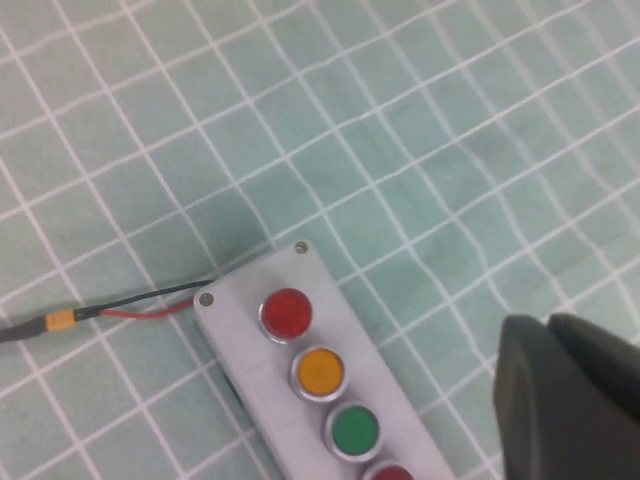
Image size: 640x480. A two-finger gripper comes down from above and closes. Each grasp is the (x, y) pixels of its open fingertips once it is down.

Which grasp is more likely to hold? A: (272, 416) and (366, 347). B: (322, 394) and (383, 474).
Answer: A

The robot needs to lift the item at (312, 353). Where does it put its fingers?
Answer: [[288, 449], [396, 390]]

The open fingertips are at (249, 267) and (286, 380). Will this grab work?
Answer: Yes

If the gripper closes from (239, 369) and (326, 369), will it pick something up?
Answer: No

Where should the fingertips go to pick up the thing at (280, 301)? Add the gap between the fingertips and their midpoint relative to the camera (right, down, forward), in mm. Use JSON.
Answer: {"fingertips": [[252, 284], [318, 349]], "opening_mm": 49, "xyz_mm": [-14, 37, 315]}

